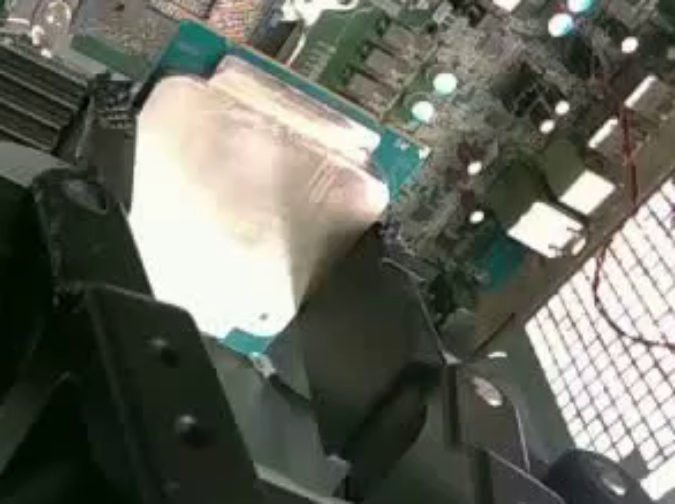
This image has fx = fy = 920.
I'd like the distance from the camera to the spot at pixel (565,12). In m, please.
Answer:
~0.321 m
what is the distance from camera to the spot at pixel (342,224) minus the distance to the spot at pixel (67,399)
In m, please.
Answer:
~0.069 m
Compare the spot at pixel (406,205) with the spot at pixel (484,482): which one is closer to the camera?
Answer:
the spot at pixel (484,482)
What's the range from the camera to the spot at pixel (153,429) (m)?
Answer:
~0.074 m
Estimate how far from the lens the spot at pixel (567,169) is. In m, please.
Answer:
~0.336 m
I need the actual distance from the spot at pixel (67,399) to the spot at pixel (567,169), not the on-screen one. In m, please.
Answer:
~0.276 m
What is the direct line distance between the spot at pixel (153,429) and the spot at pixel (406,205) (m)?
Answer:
~0.291 m
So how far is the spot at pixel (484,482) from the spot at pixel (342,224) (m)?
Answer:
~0.062 m
